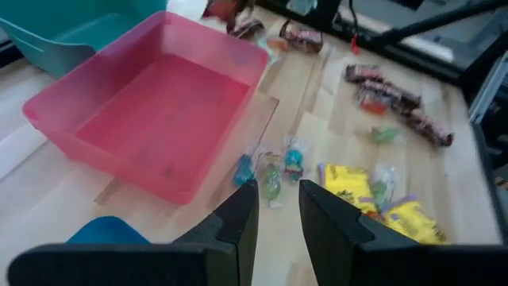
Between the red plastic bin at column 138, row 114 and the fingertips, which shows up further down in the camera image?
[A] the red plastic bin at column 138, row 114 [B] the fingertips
B
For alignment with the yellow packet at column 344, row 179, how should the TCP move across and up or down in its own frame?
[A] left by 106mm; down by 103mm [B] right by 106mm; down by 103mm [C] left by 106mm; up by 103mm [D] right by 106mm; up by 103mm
B
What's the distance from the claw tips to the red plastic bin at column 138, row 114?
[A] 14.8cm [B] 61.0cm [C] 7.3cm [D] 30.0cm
D
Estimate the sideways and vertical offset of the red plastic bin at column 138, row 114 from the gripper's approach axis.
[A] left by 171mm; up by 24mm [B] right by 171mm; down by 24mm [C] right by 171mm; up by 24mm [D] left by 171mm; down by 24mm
D
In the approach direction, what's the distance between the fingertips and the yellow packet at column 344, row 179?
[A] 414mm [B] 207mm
B
